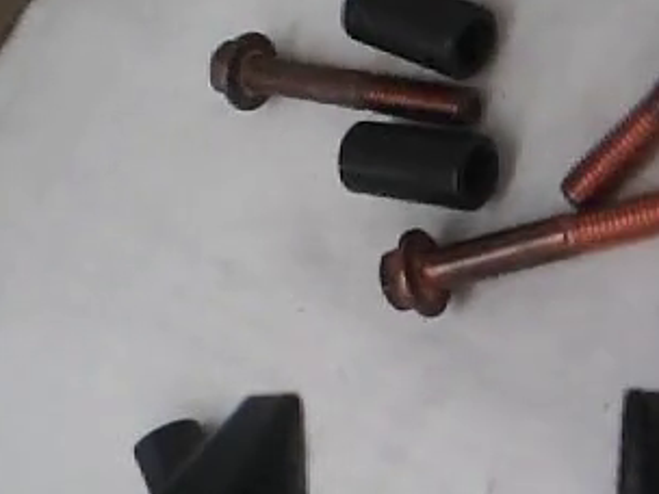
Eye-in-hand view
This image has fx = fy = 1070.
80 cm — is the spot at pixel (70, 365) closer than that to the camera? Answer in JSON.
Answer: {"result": true}
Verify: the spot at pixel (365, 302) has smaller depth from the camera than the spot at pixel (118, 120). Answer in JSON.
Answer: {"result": true}
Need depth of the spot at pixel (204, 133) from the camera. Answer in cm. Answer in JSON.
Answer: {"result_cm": 30.0}
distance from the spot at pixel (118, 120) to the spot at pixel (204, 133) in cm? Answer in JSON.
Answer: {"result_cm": 3.6}
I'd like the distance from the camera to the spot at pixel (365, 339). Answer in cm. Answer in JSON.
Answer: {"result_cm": 26.1}
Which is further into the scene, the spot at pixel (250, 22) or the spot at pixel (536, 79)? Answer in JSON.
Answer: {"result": "spot at pixel (250, 22)"}
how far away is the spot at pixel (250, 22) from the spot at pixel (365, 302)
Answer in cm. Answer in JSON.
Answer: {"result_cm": 8.6}
